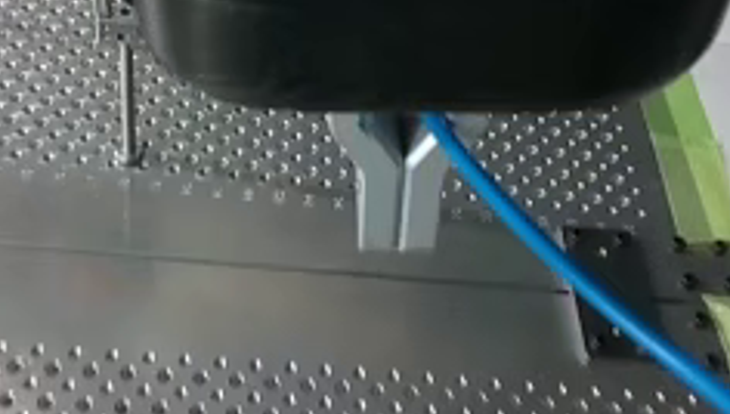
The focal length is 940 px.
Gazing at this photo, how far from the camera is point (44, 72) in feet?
2.092

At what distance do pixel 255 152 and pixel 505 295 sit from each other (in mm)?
189

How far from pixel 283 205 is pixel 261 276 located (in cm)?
5.7

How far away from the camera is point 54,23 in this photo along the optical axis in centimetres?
66.8

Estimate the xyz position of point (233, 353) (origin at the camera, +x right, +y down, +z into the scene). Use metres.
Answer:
(-0.075, 0.084, 0.538)

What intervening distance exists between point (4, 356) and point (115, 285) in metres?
0.073

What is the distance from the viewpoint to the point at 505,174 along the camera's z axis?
2.162 feet

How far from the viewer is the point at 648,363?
58.7 cm

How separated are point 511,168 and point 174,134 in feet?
0.771

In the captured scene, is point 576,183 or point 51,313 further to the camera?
point 576,183

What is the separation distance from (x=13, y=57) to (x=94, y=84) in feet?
0.199

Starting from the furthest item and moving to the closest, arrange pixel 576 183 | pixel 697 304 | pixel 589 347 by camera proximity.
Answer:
pixel 576 183 > pixel 697 304 > pixel 589 347

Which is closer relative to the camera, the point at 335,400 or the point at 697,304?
the point at 335,400

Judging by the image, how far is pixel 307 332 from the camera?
1.821 ft

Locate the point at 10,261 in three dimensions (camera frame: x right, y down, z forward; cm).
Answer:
(-20.8, 3.2, 54.6)

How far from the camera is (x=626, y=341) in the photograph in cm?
58.9

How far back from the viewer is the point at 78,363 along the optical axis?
1.694 ft

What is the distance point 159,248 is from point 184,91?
5.22 inches

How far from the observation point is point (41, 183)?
58.3 centimetres

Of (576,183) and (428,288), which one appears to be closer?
(428,288)

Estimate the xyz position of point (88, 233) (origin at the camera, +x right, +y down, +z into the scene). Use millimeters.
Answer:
(-169, 16, 568)

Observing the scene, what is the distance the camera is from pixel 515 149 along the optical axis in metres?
0.676

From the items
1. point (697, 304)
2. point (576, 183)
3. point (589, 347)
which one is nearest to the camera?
point (589, 347)
